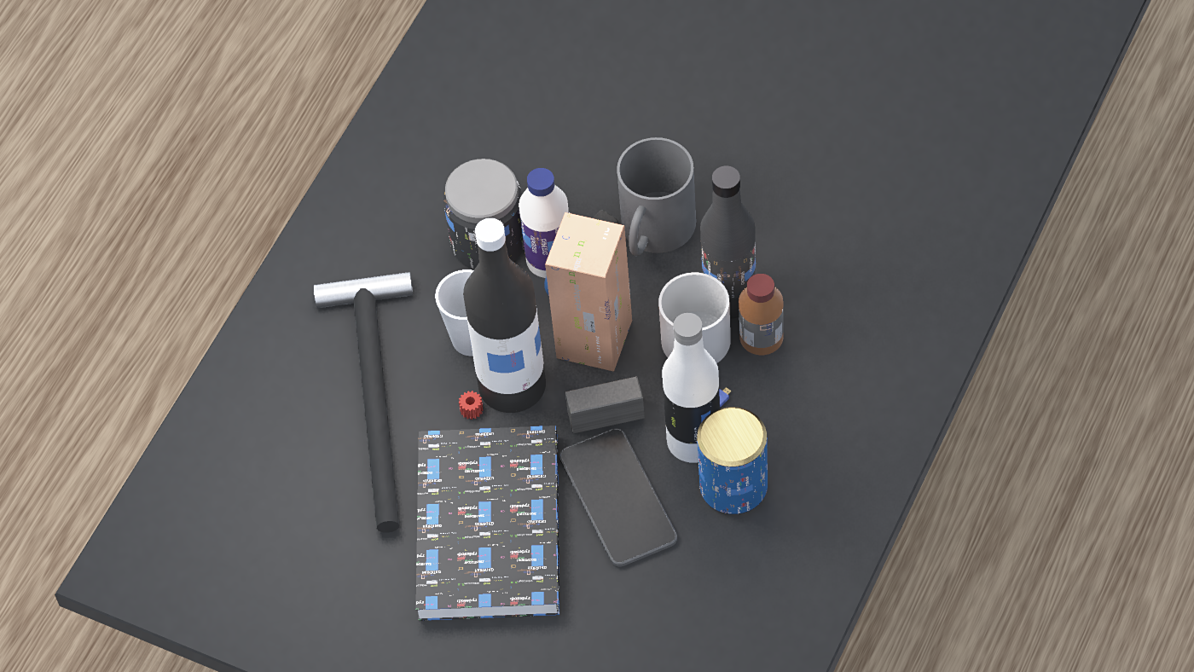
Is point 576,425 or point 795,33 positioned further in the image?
point 795,33

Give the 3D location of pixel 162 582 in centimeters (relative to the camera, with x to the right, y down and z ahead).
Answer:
(-47.0, 26.7, 336.8)

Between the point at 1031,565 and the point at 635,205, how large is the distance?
84.4cm

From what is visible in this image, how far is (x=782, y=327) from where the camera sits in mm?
3467

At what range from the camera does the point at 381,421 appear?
343.6cm

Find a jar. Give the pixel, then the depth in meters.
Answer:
(481, 200), 3.489 meters

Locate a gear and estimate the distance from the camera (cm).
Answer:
[471,405], 344.7 cm

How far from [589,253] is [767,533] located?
1.173 ft

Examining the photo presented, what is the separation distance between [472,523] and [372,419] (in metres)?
0.178

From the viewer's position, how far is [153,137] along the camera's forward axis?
4.454 m

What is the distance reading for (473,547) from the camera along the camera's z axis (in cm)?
334.2

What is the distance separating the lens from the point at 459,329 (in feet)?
11.314

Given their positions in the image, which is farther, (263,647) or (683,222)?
(683,222)

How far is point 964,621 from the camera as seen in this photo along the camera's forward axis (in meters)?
3.963

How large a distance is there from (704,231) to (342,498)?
49.3cm

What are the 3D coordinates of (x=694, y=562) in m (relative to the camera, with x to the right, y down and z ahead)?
(0.105, 0.243, 3.346)

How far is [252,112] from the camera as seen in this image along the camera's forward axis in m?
4.468

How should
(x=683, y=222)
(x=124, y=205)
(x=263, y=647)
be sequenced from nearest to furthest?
(x=263, y=647) → (x=683, y=222) → (x=124, y=205)

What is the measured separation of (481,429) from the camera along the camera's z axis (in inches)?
134.72
